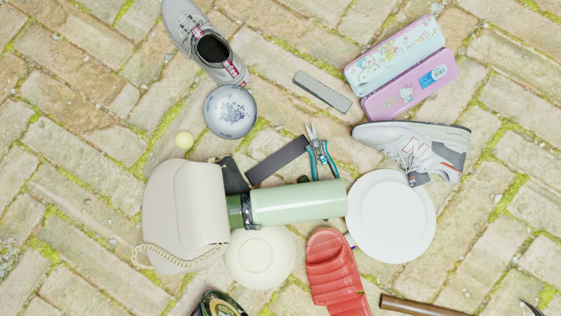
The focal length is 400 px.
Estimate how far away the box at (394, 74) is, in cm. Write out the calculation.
Edges: (355, 94), (444, 37)
True size parallel to the image plane: about 21.4 cm
Size in pixels = sqrt((444 - 355)^2 + (94 - 37)^2) = 106 px
Depth = focal length * true size / size in pixels = 400 * 21.4 / 106 = 80.8 cm
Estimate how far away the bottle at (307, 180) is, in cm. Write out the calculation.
Edges: (298, 177), (328, 220)
True size parallel to the image plane: about 10.6 cm
Size in pixels = sqrt((328 - 298)^2 + (220 - 177)^2) = 52 px
Depth = focal length * true size / size in pixels = 400 * 10.6 / 52 = 81.5 cm
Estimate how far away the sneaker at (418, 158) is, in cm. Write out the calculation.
Edges: (351, 136), (469, 146)
True size parallel to the image plane: about 23.4 cm
Size in pixels = sqrt((469 - 351)^2 + (146 - 136)^2) = 118 px
Depth = focal length * true size / size in pixels = 400 * 23.4 / 118 = 79.3 cm
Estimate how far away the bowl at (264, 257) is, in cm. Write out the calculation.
Edges: (224, 256), (296, 256)
True size parallel to the image plane: about 14.3 cm
Size in pixels = 296 - 224 = 72 px
Depth = focal length * true size / size in pixels = 400 * 14.3 / 72 = 79.4 cm
